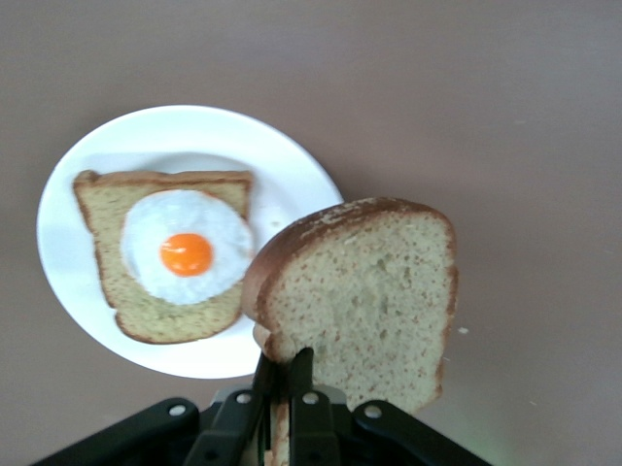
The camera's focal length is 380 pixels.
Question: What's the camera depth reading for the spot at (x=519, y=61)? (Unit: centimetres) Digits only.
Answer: 26.9

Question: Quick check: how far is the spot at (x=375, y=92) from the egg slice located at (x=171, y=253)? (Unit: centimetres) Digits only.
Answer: 18.1

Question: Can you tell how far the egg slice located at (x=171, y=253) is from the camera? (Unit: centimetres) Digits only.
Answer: 24.2

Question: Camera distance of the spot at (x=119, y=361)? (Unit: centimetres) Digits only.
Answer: 35.1

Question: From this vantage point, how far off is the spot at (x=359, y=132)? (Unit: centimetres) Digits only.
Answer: 28.2

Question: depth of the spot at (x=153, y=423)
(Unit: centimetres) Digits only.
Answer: 10.4

